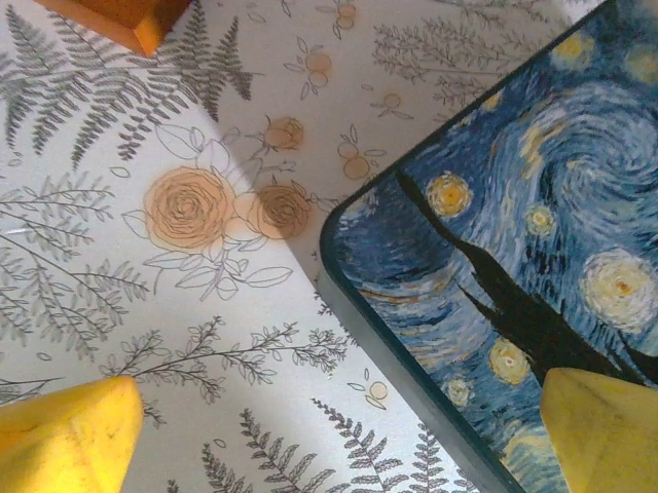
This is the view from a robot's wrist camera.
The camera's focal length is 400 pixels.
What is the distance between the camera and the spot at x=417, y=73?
21.0 cm
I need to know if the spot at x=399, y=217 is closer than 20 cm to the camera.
yes
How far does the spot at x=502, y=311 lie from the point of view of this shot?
10.7 cm
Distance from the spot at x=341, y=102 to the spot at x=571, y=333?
14.8 cm
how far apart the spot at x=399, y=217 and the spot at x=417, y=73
13.3 cm
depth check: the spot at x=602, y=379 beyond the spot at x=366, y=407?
no
